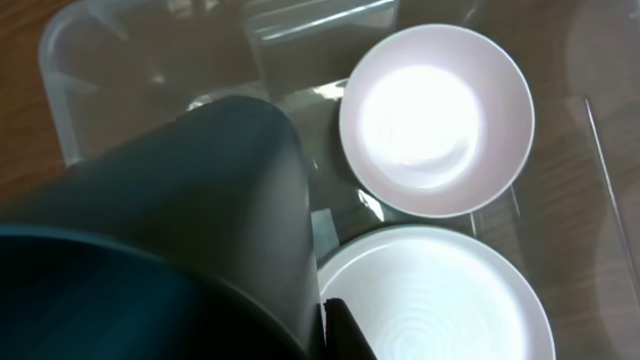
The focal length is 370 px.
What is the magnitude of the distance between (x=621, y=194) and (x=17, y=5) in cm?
52.8

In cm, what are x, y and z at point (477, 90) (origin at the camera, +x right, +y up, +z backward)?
(9.8, 5.6, -22.8)

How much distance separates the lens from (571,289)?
289 mm

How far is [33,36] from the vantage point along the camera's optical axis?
1.035ft

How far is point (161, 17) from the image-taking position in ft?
0.58

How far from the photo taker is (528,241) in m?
0.29

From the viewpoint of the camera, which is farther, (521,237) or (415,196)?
(521,237)

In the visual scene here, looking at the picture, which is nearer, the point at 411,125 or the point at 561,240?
the point at 411,125

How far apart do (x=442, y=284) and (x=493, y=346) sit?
60 millimetres

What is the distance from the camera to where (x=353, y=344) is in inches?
2.67

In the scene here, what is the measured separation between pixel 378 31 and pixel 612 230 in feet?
0.80

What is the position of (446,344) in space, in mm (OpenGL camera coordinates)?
(94, -122, -270)

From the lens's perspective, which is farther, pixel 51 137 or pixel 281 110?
pixel 51 137

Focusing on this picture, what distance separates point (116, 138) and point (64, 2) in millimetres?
204

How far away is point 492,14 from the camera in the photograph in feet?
0.98

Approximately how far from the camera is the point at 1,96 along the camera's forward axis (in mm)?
316

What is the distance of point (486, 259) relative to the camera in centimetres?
25.7

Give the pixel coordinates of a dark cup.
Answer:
(185,238)
